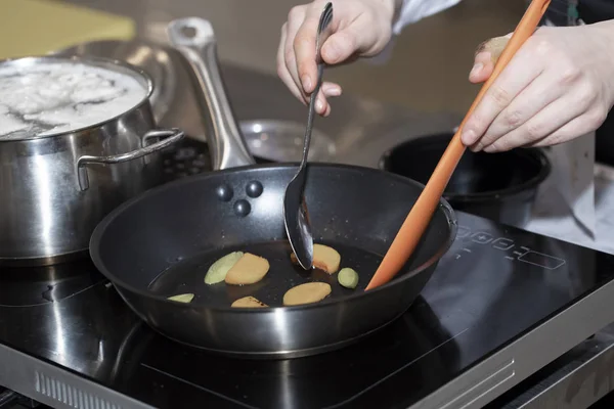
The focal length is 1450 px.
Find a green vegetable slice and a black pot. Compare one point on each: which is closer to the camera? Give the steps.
Green vegetable slice: pixel (221, 268), depth ≈ 114.2 cm
Black pot: pixel (476, 177), depth ≈ 144.2 cm
Depths: 114.2 < 144.2
Closer to the camera: green vegetable slice
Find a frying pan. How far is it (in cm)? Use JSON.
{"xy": [253, 224], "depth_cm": 122.3}
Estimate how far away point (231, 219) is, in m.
1.215
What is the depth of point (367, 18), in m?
1.234
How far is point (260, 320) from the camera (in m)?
0.991
